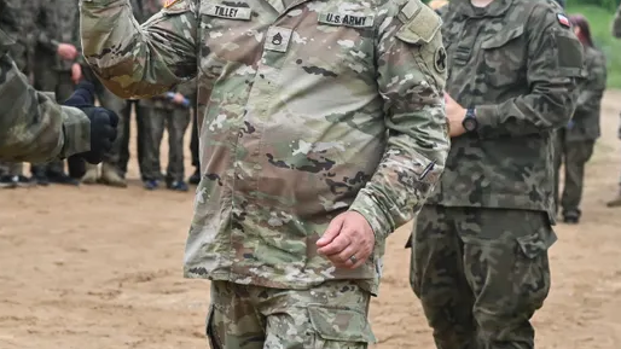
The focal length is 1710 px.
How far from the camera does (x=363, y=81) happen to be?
5.30 metres

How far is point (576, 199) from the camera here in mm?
16853

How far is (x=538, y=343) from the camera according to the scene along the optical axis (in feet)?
36.0

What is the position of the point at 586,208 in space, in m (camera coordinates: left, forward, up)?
(-2.86, 18.10, -0.35)

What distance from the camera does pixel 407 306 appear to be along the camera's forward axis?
39.7ft

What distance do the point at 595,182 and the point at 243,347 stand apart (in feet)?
51.1

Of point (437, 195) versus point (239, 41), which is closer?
point (239, 41)

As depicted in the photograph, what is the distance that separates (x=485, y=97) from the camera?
7.21 meters

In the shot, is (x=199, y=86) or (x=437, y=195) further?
(x=437, y=195)

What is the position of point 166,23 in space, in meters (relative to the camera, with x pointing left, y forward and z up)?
(0.46, 5.49, 0.49)

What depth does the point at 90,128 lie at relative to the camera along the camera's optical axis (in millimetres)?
4447

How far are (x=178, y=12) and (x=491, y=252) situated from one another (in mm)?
2089

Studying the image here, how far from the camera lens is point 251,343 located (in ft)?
17.5

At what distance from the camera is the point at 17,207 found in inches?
617

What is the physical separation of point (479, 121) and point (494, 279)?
0.65m

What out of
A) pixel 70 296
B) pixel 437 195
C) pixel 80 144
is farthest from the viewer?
pixel 70 296

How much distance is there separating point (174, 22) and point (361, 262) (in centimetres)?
104

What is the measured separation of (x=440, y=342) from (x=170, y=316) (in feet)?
13.1

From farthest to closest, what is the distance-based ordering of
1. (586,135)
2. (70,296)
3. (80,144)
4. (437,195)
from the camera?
1. (586,135)
2. (70,296)
3. (437,195)
4. (80,144)

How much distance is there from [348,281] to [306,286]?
0.16 metres

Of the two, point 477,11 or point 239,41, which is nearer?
point 239,41

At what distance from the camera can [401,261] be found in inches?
557

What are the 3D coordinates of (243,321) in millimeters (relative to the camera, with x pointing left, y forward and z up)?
(209, 5325, -458)
